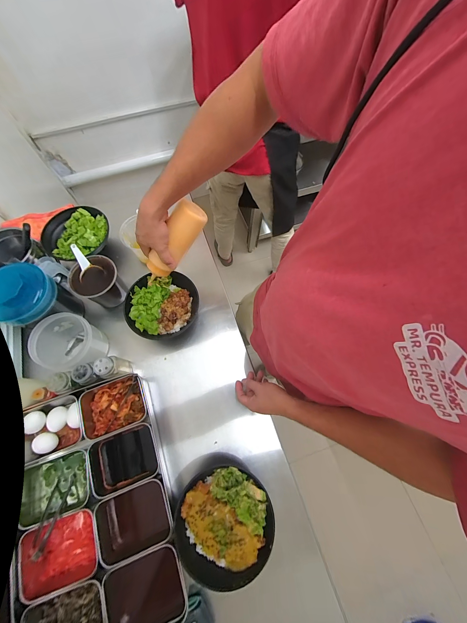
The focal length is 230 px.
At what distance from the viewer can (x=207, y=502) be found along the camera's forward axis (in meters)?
0.440

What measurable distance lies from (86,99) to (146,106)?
0.295 metres

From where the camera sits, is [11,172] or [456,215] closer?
[456,215]

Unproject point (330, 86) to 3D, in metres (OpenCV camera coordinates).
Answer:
(0.097, -0.225, 0.230)

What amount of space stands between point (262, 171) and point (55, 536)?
1.058 meters

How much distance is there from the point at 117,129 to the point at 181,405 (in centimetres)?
147.0

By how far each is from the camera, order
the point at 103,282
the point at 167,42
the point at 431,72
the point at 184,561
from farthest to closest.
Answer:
1. the point at 167,42
2. the point at 103,282
3. the point at 184,561
4. the point at 431,72

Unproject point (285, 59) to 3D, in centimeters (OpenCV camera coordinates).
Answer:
(5.6, -27.1, 24.8)

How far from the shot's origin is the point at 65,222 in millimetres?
672

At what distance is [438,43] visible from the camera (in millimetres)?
135

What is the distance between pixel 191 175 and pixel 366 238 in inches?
11.80

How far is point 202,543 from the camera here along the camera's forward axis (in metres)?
0.423

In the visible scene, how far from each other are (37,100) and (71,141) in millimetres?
176

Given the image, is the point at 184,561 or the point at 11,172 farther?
the point at 11,172

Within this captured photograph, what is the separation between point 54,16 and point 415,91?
1.544 m

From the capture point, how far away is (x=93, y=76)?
1.071m

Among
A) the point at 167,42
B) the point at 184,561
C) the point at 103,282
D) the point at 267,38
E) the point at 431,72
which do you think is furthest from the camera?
the point at 167,42

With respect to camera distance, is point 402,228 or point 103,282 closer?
point 402,228

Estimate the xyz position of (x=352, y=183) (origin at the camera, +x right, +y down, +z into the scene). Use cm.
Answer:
(10.4, -11.1, 20.1)

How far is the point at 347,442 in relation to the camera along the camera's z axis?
0.379 meters

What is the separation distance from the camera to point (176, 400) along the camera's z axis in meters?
1.138

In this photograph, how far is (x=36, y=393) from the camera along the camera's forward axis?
49.0cm

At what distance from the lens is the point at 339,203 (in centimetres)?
22.1
